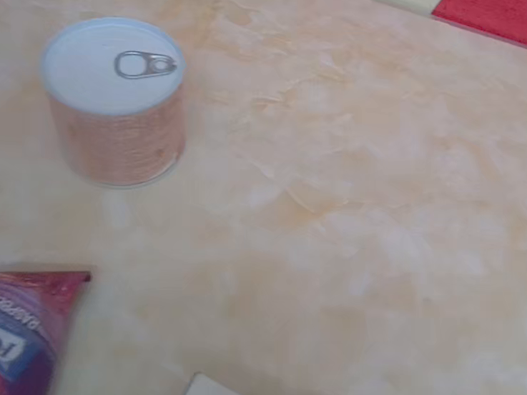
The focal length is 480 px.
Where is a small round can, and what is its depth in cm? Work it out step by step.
Pixel: (111, 60)
Opposite edges: (112, 18), (115, 186)
Size in pixels = sqrt((115 - 112)^2 + (186 - 18)^2) = 168 px
Physical size: about 9.5 cm
Distance from the camera = focal length * physical size / size in pixels = 480 * 9.5 / 168 = 27.1 cm
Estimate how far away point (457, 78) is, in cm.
44.1
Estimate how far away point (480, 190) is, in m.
0.364
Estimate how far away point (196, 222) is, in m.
0.292
